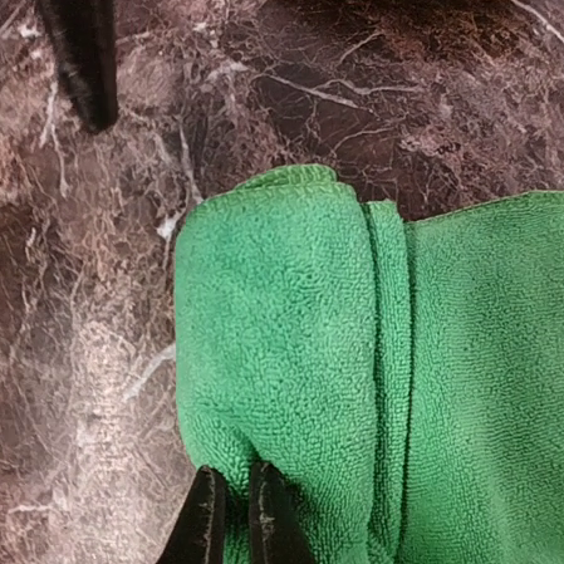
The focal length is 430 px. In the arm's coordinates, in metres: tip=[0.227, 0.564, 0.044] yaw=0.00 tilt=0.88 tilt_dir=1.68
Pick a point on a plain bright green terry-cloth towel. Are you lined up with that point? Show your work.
Plain bright green terry-cloth towel: pixel (437, 376)
Spot straight below the gripper: (236, 483)
Gap right in the picture: about 0.055 m
Gap up in the picture: about 0.024 m
Picture right, in the arm's axes = (cos(yaw), sin(yaw)) = (cos(0.00), sin(0.00)) = (1.000, 0.000)
Picture up, in the arm's axes = (-sin(yaw), cos(yaw)) = (0.000, 1.000)
Move = gap right * picture right + gap up * picture up = 0.055 * (1.000, 0.000) + 0.024 * (0.000, 1.000) = (0.055, 0.024) m
Target = tip + move = (0.227, 0.564) + (0.055, 0.024) = (0.282, 0.588) m
Distance to move = sqrt(0.055^2 + 0.024^2) = 0.060 m
Lined up (within 0.02 m)? 0.060 >= 0.02, so no
